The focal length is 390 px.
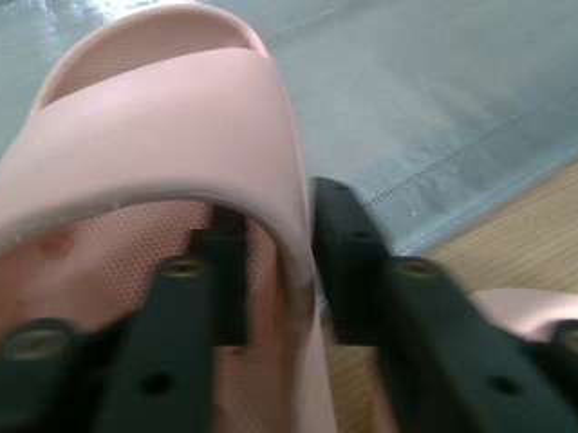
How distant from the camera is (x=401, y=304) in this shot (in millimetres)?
69

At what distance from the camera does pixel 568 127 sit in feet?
0.620

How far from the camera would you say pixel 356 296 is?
0.083 metres

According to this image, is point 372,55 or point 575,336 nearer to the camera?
point 575,336

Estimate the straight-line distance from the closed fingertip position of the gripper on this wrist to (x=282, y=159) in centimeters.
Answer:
1.8

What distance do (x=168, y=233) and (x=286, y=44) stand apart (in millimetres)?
125

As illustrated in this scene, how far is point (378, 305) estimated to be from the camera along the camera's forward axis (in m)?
0.080

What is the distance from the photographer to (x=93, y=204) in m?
0.082

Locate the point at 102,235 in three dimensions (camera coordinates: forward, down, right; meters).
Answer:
(0.146, 0.007, -0.073)

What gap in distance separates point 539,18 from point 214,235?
0.239 metres

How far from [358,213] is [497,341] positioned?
0.043 metres

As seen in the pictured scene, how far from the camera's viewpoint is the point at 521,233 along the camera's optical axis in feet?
0.549

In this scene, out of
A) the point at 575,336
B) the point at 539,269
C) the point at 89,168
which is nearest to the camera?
the point at 575,336

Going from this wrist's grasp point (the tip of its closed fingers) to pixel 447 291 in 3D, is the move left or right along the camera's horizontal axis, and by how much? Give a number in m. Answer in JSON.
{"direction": "right", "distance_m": 0.028}

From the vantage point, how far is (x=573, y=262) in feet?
0.533

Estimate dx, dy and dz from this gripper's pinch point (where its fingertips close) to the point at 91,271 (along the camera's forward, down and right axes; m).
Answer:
(0.030, 0.019, -0.075)

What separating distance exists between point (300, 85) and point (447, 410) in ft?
0.561

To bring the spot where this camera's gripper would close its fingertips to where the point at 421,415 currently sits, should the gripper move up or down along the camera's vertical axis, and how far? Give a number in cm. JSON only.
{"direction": "down", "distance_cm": 2.9}

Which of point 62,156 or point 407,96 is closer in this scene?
point 62,156

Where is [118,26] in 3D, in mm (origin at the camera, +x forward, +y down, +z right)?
(154, -78, -70)

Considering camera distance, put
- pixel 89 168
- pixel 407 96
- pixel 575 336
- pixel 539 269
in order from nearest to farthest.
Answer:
pixel 575 336, pixel 89 168, pixel 539 269, pixel 407 96

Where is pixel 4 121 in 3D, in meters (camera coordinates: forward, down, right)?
(0.179, -0.046, -0.139)

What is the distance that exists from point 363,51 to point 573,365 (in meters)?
0.186

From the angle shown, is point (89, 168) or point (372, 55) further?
point (372, 55)

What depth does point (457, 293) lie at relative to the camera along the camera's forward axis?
0.072 meters

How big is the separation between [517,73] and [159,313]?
0.217 m

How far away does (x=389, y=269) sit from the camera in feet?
0.257
